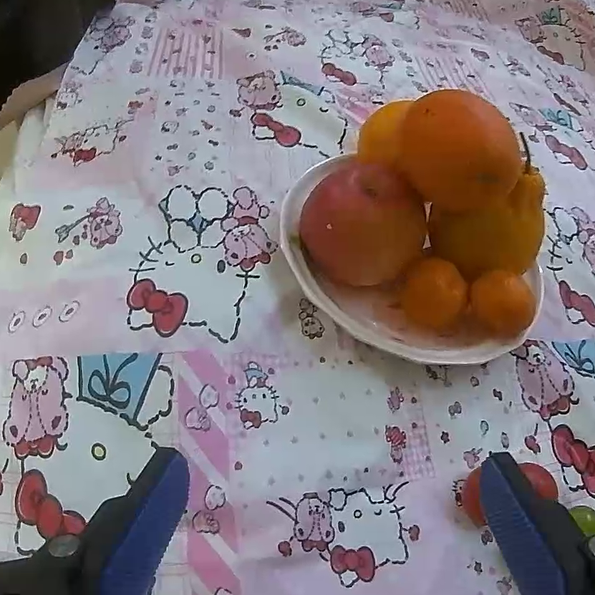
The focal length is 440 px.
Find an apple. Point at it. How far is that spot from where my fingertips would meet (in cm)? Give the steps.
Where the fingertips would meet: at (331, 453), depth ≈ 13.1 cm
Apple: at (362, 223), depth ≈ 25.0 cm
Ahead = object depth − fingertip depth = 25.0 − 13.1 = 11.9 cm
Right of the fingertips ≈ 1.8 cm
Down from the fingertips ≈ -10.1 cm
Straight-line distance = √(ahead² + right² + down²) = √(11.9² + 1.8² + (-10.1)²) = 15.7 cm
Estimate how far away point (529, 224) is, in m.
0.265
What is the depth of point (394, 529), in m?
0.220
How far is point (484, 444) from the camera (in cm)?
25.8
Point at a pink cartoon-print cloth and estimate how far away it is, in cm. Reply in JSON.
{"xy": [257, 381], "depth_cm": 25.0}
